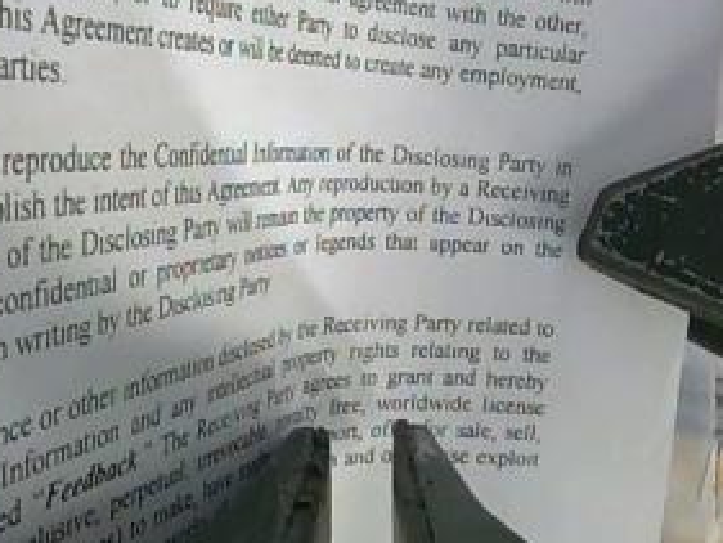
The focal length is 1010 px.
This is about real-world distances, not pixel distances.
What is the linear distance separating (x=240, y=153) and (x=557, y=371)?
0.229 feet

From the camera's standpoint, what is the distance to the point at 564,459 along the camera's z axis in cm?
16.7

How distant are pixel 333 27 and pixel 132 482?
2.59 inches

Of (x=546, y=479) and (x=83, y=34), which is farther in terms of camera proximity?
(x=546, y=479)

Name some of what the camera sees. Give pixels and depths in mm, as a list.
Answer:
- printed files (24, 86): 89 mm

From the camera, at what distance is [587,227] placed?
149 mm

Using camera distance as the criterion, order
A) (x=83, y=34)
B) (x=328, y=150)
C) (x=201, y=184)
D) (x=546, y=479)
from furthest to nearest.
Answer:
(x=546, y=479), (x=328, y=150), (x=201, y=184), (x=83, y=34)

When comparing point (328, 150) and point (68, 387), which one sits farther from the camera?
point (328, 150)

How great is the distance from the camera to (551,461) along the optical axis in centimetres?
16.7

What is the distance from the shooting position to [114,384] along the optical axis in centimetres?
10.5

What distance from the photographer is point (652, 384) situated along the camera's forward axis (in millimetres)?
169

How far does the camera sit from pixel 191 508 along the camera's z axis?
0.391 feet

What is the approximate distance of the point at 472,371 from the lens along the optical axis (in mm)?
160

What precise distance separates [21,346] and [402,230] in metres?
0.073

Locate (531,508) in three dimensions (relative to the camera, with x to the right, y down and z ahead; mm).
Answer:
(28, 40, 167)

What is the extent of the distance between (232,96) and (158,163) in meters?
0.016

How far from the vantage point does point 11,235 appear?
9.0 centimetres

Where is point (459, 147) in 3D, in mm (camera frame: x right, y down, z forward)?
(15, -19, 154)
